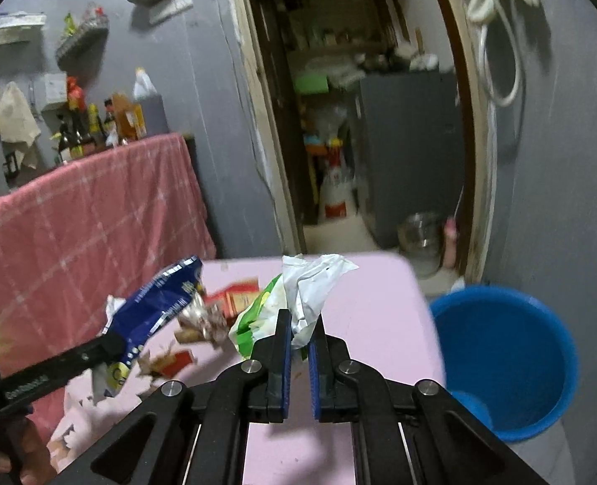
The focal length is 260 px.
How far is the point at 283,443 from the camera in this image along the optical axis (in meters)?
0.15

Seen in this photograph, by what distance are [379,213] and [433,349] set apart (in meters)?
1.03

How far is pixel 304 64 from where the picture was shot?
158.1 cm

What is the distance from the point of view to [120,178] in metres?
0.42

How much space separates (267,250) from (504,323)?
74.9 cm

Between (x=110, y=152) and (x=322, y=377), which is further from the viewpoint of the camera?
(x=110, y=152)

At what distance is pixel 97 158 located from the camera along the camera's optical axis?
13.99 inches

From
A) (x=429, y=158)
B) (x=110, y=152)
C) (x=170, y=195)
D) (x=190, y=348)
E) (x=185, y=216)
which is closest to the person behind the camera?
(x=190, y=348)

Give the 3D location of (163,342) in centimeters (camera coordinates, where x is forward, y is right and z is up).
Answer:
(27.8, -17.3, -12.7)

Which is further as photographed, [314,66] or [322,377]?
[314,66]

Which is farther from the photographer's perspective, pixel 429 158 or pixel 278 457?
pixel 429 158

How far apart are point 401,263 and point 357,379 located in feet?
0.99

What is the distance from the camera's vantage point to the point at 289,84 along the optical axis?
4.584ft

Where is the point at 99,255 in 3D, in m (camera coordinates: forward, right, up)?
(0.355, -0.353, -0.021)

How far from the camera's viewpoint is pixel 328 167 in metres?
1.64

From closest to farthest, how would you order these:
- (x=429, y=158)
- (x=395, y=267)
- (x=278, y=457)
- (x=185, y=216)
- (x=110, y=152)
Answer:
(x=278, y=457) → (x=395, y=267) → (x=110, y=152) → (x=185, y=216) → (x=429, y=158)

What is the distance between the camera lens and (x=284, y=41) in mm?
1506

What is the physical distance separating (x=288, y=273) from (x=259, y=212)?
72.4 cm

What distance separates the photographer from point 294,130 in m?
1.45

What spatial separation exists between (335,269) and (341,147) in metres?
1.64

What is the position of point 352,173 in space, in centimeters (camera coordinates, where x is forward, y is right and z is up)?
(165.5, 36.6, 46.7)

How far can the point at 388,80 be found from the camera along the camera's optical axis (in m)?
0.89

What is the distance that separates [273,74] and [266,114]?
868mm
